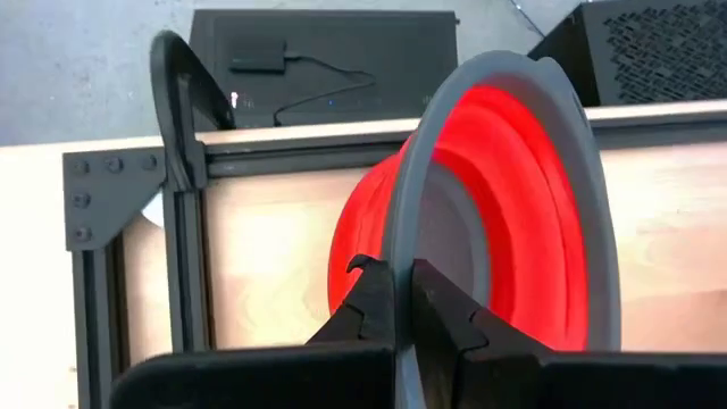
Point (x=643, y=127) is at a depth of 10.0 inches.
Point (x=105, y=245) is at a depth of 8.8 inches.
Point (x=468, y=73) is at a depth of 4.9 inches.
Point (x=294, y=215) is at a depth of 9.8 inches.
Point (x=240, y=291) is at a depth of 9.6 inches.
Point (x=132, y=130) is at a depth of 41.0 inches.
